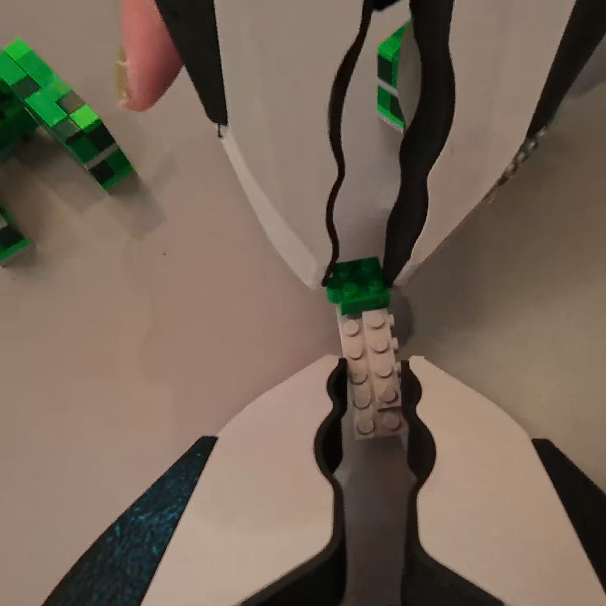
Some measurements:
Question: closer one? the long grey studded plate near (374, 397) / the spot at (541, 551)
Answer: spot at (541, 551)

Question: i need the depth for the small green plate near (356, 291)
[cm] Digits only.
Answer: 14.3

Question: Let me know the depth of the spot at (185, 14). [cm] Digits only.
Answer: 9.2

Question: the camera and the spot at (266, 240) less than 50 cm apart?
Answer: Yep.

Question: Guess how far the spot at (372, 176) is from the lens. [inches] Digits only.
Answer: 8.4

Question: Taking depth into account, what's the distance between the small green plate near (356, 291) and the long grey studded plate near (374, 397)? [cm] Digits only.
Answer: 3.4

